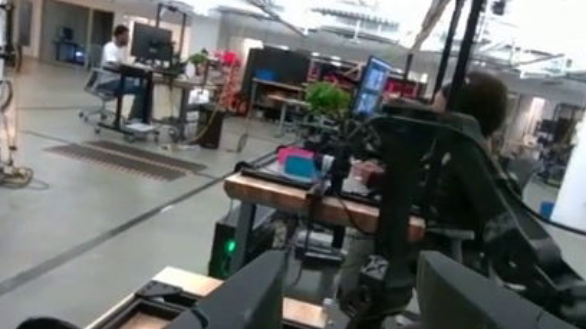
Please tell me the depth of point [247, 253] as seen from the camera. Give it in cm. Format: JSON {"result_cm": 206.5}
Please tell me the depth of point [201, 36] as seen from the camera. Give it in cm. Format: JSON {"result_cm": 573.6}
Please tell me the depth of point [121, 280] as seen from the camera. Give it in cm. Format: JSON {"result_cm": 252.6}
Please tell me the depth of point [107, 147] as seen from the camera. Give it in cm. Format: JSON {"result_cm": 525.3}
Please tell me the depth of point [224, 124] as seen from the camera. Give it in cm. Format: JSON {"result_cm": 579.5}
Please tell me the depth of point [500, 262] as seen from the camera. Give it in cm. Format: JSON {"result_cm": 58.0}
